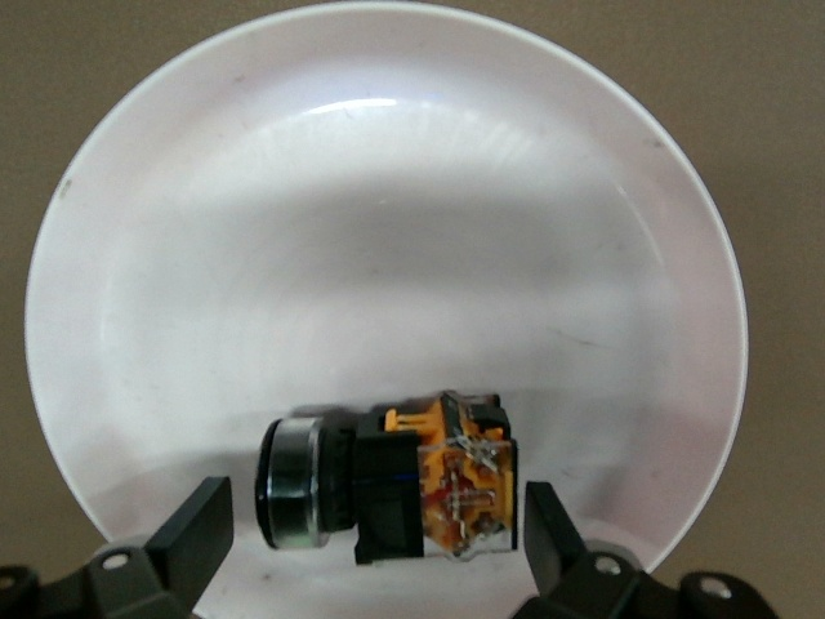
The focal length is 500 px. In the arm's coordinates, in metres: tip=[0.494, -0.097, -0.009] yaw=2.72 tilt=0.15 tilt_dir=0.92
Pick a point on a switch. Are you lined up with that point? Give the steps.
Switch: at (393, 486)
Where the gripper would land: (382, 493)
Gap right in the image ≈ 0.007 m
Gap up in the image ≈ 0.026 m
Image right, in the arm's axes = (cos(yaw), sin(yaw)) = (cos(2.72), sin(2.72)) = (-0.912, 0.409)
Image up, in the arm's axes = (-sin(yaw), cos(yaw)) = (-0.409, -0.912)
Move = gap right · image right + gap up · image up = 0.007 · (-0.912, 0.409) + 0.026 · (-0.409, -0.912) = (-0.017, -0.021) m
New position = tip + move = (0.494, -0.097) + (-0.017, -0.021) = (0.477, -0.118) m
Length of the move = √((-0.017)² + (-0.021)²) = 0.027 m
Lined up (within 0.02 m)? 0.027 ≥ 0.02, so no
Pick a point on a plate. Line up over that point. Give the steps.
Plate: at (388, 194)
Where the gripper would land: (382, 493)
Gap right in the image ≈ 0.005 m
Gap up in the image ≈ 0.096 m
Image right, in the arm's axes = (cos(yaw), sin(yaw)) = (cos(2.72), sin(2.72)) = (-0.912, 0.409)
Image up, in the arm's axes = (-sin(yaw), cos(yaw)) = (-0.409, -0.912)
Move = gap right · image right + gap up · image up = 0.005 · (-0.912, 0.409) + 0.096 · (-0.409, -0.912) = (-0.044, -0.086) m
New position = tip + move = (0.494, -0.097) + (-0.044, -0.086) = (0.450, -0.183) m
Length of the move = √((-0.044)² + (-0.086)²) = 0.097 m
Lined up before moving (within 0.02 m)? 0.097 ≥ 0.02, so no
